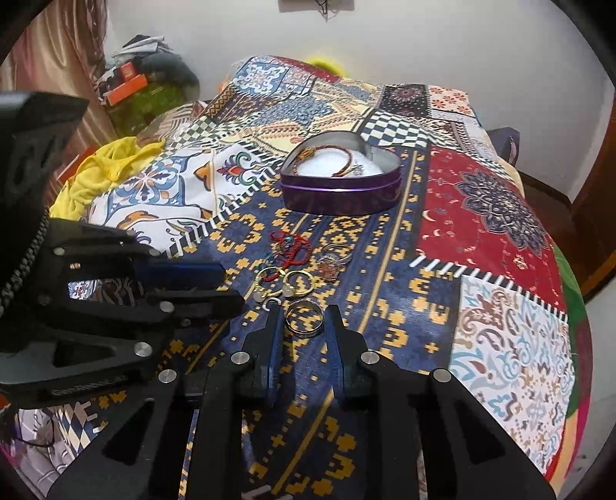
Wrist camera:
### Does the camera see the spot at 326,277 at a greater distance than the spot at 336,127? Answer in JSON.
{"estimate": false}

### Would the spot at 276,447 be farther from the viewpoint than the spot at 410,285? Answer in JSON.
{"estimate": false}

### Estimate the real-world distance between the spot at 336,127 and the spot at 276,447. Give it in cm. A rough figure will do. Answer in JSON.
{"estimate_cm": 32}

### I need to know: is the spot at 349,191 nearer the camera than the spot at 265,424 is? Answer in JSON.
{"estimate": false}

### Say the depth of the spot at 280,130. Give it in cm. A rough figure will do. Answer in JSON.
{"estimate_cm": 27}

